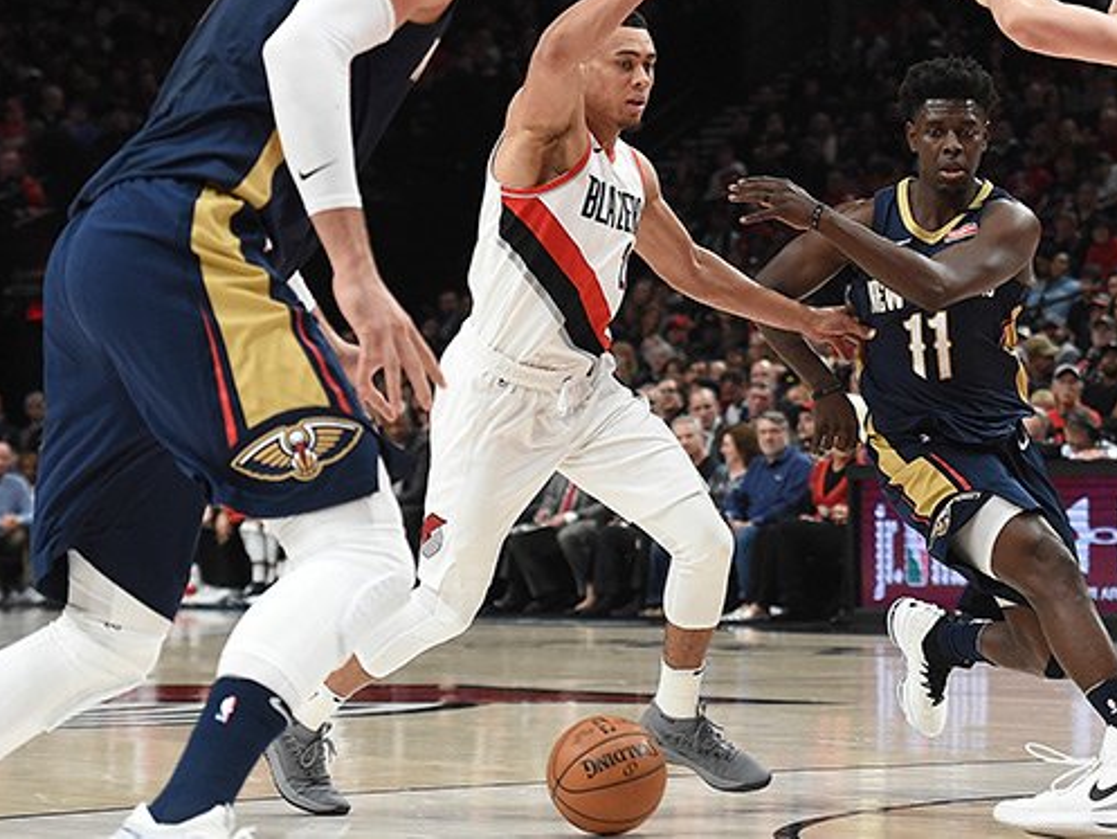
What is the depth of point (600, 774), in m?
5.61
